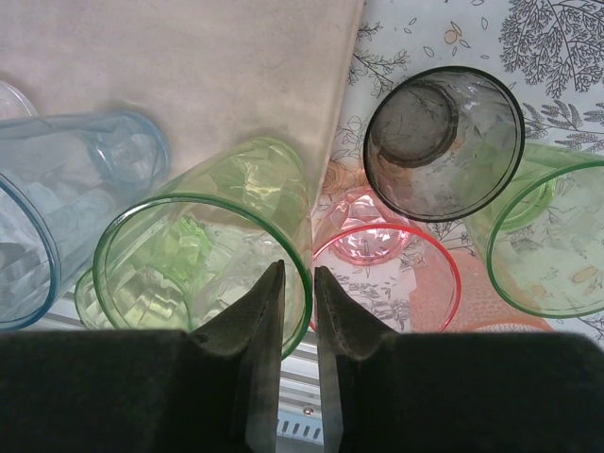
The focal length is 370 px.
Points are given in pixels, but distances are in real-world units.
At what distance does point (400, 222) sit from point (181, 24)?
17.8cm

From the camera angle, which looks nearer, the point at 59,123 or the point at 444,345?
the point at 444,345

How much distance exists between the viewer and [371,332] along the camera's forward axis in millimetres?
80

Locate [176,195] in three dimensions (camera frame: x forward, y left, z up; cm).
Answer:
(12.4, 4.3, 1.0)

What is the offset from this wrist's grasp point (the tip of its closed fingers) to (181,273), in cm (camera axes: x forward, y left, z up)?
(2.9, 5.7, -0.4)

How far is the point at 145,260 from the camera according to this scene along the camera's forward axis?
16.4 centimetres

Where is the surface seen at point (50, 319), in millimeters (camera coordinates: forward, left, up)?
(341, 235, -88)

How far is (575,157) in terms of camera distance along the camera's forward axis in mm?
171

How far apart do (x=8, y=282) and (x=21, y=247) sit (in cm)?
2.0

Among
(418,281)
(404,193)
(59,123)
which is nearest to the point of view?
(59,123)

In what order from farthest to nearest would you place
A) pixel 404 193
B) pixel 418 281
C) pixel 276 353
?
pixel 418 281, pixel 404 193, pixel 276 353

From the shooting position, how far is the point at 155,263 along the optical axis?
168 mm

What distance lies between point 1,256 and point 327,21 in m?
0.20

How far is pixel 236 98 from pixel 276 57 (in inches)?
1.46

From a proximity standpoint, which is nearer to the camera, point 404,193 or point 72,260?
point 72,260

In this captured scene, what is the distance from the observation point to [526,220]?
0.847ft

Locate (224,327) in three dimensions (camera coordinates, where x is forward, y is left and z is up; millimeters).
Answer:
(83, 18, -23)

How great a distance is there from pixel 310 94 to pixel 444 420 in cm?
23.0

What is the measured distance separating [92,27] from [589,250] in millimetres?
336

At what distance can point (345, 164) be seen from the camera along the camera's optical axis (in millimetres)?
258

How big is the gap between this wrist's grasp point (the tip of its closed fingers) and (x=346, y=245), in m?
0.14

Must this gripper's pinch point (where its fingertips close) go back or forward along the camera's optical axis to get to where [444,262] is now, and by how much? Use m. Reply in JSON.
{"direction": "forward", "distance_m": 0.038}

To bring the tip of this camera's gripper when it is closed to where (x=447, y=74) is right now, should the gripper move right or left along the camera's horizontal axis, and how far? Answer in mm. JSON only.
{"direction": "right", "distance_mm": 66}

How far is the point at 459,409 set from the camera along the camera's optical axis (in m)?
0.03

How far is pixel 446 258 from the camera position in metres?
0.18

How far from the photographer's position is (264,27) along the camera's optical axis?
0.22 m
